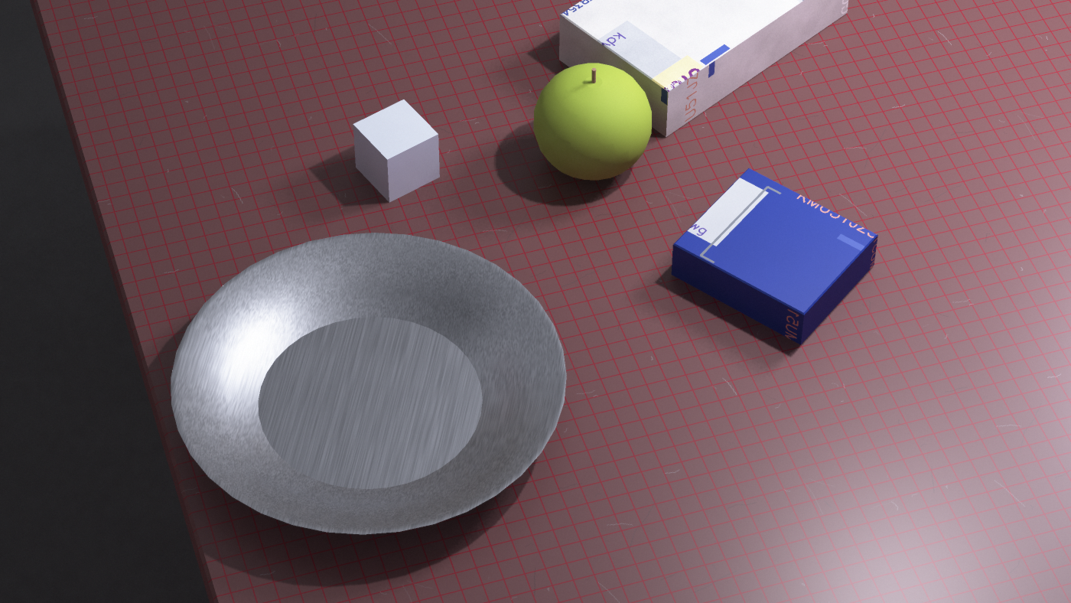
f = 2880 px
The distance between the lens and the block @ (396, 150) is 1.69 m.
The distance between the lens and pixel (510, 142) is 1.75 m.
The distance between the lens and the box @ (774, 255) is 1.65 m.
